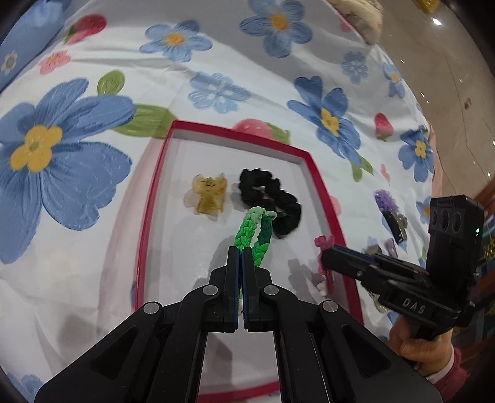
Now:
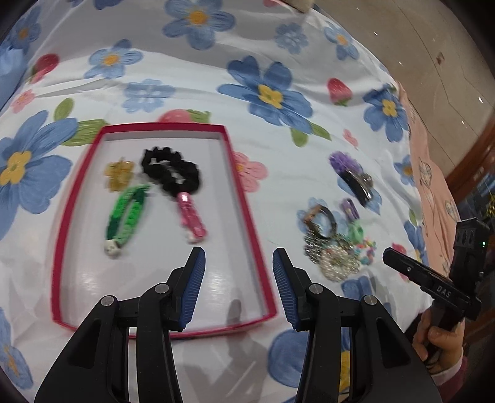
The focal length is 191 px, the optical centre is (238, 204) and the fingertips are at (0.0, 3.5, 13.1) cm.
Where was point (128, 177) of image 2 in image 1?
[222, 200]
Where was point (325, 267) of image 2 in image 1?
[377, 305]
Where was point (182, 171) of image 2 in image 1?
[283, 204]
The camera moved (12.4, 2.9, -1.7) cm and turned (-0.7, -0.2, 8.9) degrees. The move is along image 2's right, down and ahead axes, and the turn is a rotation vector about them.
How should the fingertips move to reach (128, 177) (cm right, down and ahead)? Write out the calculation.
Match in image 1: (222, 200)
Lens distortion: too large to triangulate
Depth by eye ≈ 21.3 cm
Right of the camera ≈ -14.1 cm
Down from the camera ≈ -3.3 cm
Offset = (right, down, depth) − fingertips = (-14.1, -3.3, 21.3) − (0.0, 3.5, 13.1) = (-14.1, -6.8, 8.2) cm
Between the fingers? no
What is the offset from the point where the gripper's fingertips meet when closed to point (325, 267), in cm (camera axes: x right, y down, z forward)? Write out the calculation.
Match in image 1: (377, 305)
Lens distortion: too large to triangulate
Depth by eye ≈ 23.1 cm
Right of the camera ≈ 11.9 cm
Down from the camera ≈ 8.7 cm
Offset = (right, down, depth) − fingertips = (11.9, 8.7, 23.1) − (0.0, 3.5, 13.1) = (11.9, 5.2, 10.0) cm
Between the fingers? no
